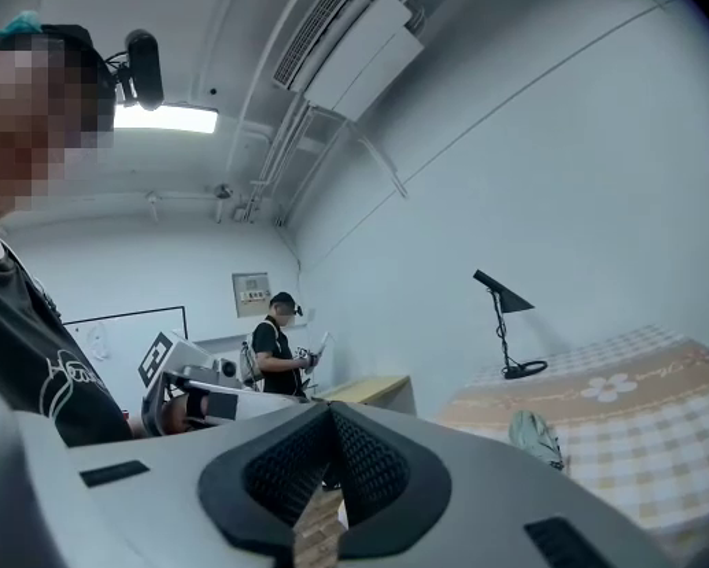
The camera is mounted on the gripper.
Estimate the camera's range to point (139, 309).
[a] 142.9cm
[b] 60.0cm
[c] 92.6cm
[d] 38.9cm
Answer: a
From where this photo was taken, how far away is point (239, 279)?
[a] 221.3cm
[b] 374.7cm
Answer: a
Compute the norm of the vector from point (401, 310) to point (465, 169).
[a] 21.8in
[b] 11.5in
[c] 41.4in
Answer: c
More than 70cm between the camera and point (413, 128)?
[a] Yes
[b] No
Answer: a
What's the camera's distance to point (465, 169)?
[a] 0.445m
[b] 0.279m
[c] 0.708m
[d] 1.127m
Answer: d
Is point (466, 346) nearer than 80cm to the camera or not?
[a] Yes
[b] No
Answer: b
